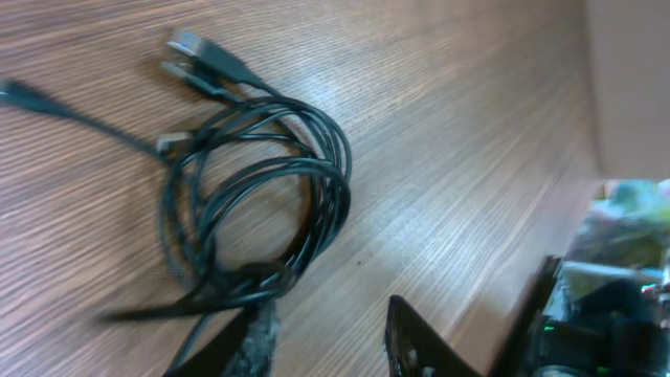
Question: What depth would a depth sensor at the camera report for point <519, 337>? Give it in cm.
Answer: Somewhere near 44.6 centimetres.

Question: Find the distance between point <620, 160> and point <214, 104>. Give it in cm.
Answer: About 90.4 centimetres, straight-line.

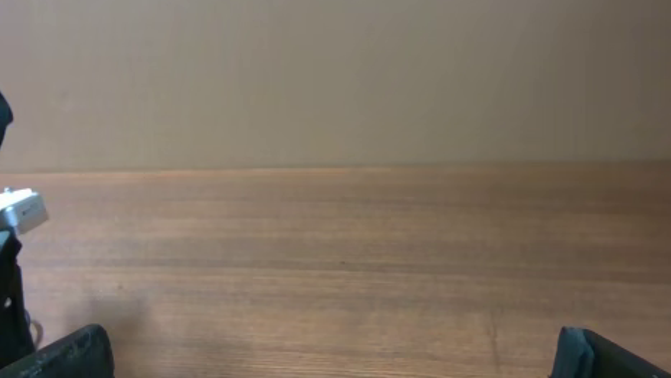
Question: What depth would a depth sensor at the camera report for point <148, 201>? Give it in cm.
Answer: Somewhere near 58.4 centimetres.

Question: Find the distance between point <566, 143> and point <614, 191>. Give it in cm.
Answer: About 9.7 centimetres, straight-line.

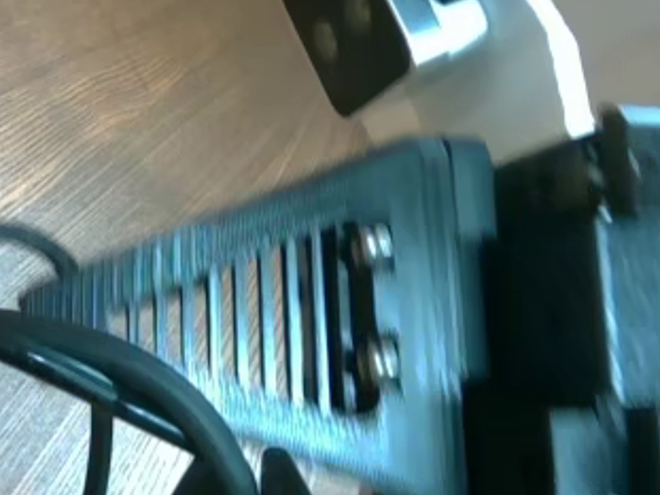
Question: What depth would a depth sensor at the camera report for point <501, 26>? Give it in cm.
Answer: Somewhere near 15.4 centimetres.

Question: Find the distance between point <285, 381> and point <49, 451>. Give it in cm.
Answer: About 20.5 centimetres, straight-line.

